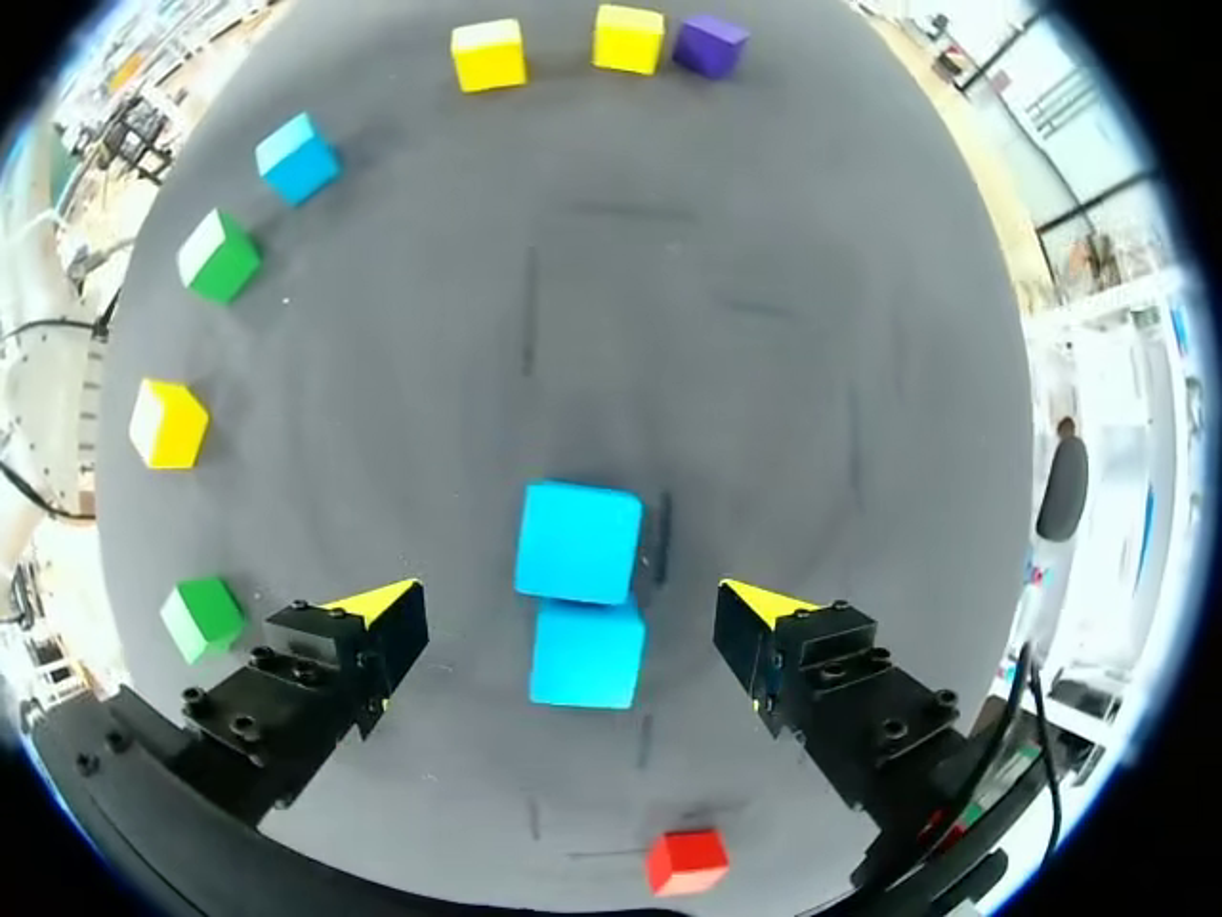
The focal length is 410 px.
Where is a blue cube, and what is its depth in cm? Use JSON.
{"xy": [579, 535], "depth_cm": 10.1}
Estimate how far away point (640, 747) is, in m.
0.13
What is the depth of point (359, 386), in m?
0.13
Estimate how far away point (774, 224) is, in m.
0.14
